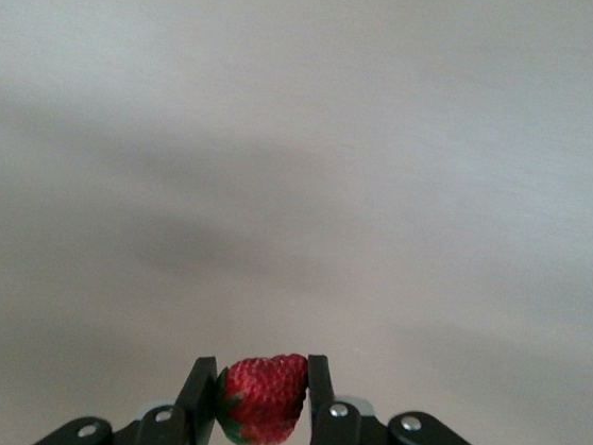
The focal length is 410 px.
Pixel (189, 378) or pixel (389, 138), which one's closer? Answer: Pixel (189, 378)
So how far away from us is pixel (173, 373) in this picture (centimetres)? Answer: About 35.6 cm
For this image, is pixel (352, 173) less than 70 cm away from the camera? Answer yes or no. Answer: Yes
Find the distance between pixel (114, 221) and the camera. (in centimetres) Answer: About 34.3 cm
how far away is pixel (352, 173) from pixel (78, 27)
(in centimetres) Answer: About 24.5 cm
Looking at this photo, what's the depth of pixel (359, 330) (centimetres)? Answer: About 33.0 cm
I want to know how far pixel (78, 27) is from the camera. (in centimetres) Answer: About 32.1 cm
